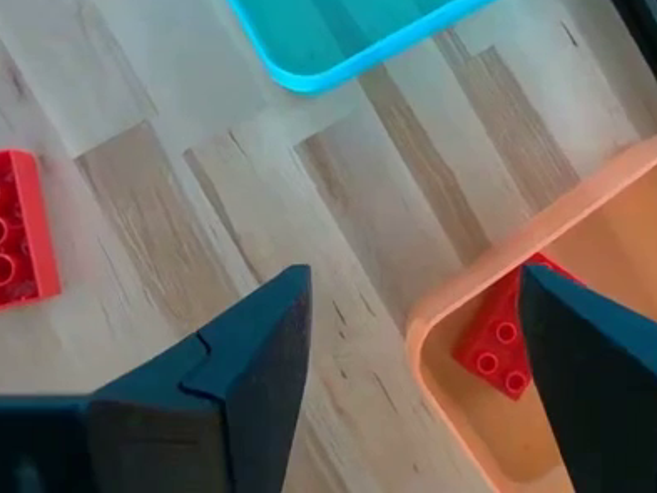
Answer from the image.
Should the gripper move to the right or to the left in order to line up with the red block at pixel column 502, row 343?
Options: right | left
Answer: right
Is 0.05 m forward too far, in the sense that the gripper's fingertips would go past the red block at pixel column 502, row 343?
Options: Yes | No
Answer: No
